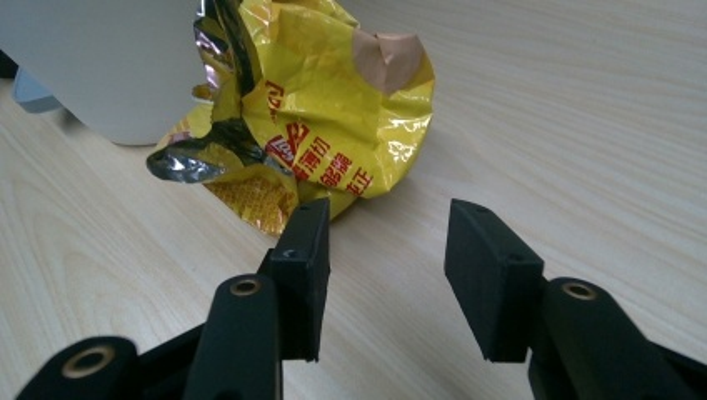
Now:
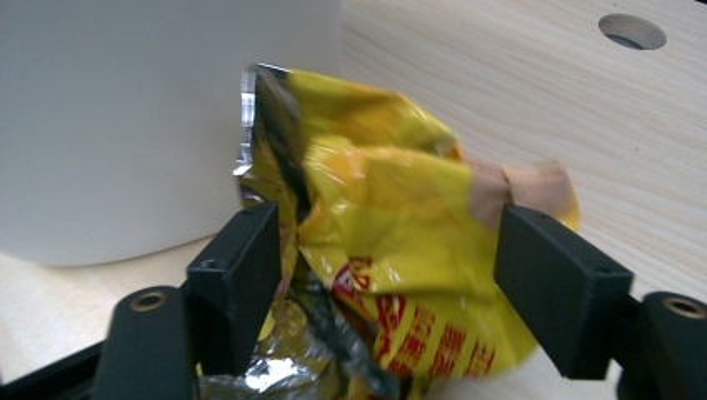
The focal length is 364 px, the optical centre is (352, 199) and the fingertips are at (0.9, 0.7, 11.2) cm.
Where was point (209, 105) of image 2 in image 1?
out of view
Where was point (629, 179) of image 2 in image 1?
[583, 62]
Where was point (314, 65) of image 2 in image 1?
out of view
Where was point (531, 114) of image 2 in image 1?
[500, 24]
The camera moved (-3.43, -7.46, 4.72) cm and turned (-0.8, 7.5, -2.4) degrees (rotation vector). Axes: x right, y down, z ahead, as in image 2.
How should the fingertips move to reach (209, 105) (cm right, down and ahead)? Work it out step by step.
Match in image 1: out of view, so can't triangulate
Estimated depth ≈ 12.6 cm
Right of the camera = (x - centre x) * depth / focal length = (209 - 352) * 12.6 / 364 = -5.0 cm
Down from the camera = (y - centre y) * depth / focal length = (105 - 199) * 12.6 / 364 = -3.3 cm
From the fingertips = (right, down, depth) - fingertips = (-5.0, -3.3, 12.6) - (0.9, 0.7, 11.2) = (-5.9, -4.0, 1.4) cm
Between the fingers? no
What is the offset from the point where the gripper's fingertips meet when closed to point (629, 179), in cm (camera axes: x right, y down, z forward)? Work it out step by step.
Match in image 1: (583, 62)
Lens distortion: small
Corrected for the turn = (583, 62) rotated by (0.8, -7.5, 2.4) degrees = (527, 74)
Parallax in y = 74 - 179 = -105 px
Pixels from centre = 74 - 199 = -125 px
Depth = (focal length * move down - pixels from centre * move ahead) / parallax = (364 * (-7.46) - (-125) * 4.72) / (-105) = (-2715.44 - (-590)) / (-105) = -2125.44 / (-105) = 20.2 cm
Right of the camera ≈ 15.5 cm
Down from the camera ≈ -1.2 cm
From the fingertips = (right, down, depth) - fingertips = (15.5, -1.2, 20.2) - (0.9, 0.7, 11.2) = (14.6, -1.9, 9.0) cm
Between the fingers? no
